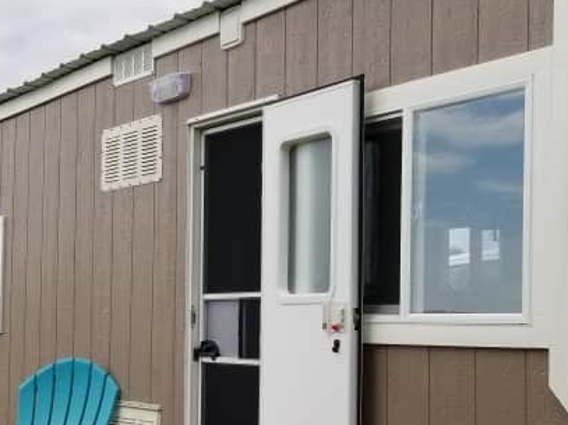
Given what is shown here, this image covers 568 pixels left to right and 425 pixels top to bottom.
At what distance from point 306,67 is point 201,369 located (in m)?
1.34

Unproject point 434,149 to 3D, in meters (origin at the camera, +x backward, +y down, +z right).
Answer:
(-3.32, -0.20, 0.48)

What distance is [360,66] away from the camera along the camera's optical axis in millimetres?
3632

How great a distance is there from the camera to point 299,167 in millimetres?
3837

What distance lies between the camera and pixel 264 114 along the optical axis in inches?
157

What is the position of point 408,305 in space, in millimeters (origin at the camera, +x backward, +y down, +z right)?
(-3312, 298, 396)

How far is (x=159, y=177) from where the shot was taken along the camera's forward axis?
15.4 ft

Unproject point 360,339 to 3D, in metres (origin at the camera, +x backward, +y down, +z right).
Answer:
(-3.39, 0.41, 0.25)

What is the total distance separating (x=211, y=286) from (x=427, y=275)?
1404 millimetres

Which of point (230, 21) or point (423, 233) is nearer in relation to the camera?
point (423, 233)

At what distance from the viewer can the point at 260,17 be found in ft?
13.7

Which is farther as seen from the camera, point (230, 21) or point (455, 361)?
point (230, 21)

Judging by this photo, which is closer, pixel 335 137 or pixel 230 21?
pixel 335 137

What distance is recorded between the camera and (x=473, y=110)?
3188 mm

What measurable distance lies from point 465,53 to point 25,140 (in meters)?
3.34

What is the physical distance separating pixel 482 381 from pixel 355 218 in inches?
27.6

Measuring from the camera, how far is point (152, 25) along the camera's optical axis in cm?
475

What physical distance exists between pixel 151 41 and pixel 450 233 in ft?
6.94

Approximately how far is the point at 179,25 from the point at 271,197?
1.16 meters

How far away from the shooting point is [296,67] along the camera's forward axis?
3936 millimetres

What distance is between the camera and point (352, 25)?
369 centimetres
